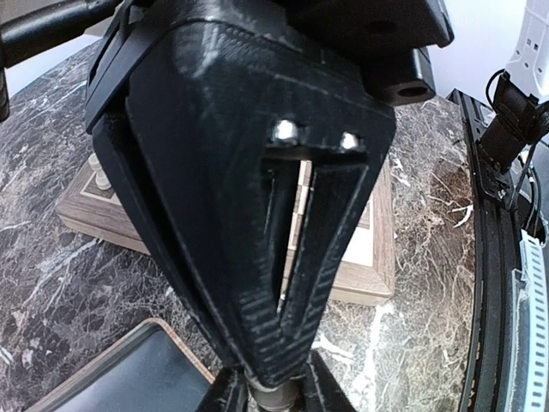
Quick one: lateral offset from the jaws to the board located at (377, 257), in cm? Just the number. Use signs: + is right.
8.3

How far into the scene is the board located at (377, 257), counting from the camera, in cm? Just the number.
21.7

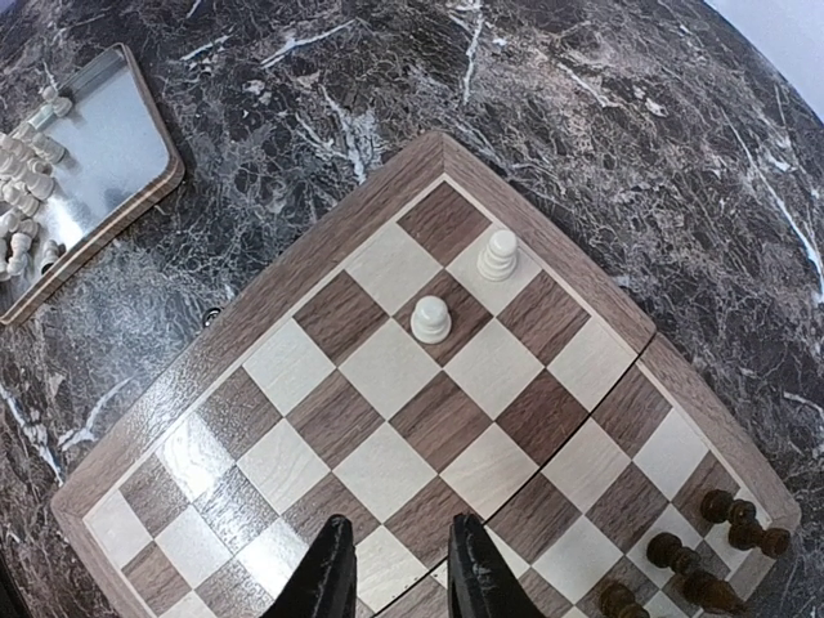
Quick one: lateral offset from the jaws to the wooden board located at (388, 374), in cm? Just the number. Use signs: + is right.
-0.6

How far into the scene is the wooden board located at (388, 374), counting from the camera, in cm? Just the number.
17.8

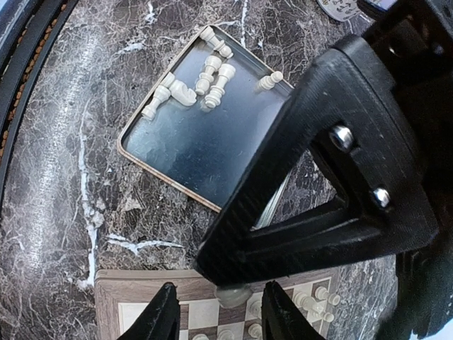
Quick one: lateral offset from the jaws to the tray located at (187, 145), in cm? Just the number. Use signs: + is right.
-3.2

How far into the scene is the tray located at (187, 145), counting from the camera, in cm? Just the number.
23.0

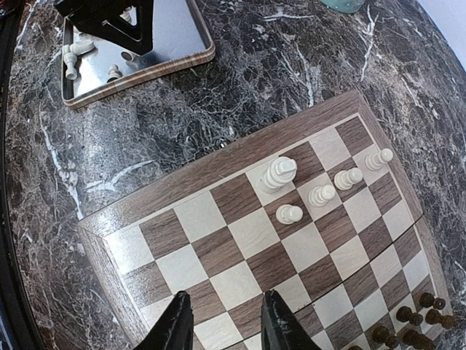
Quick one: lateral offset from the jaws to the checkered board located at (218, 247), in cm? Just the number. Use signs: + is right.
-0.6

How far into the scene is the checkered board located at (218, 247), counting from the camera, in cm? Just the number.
18.1

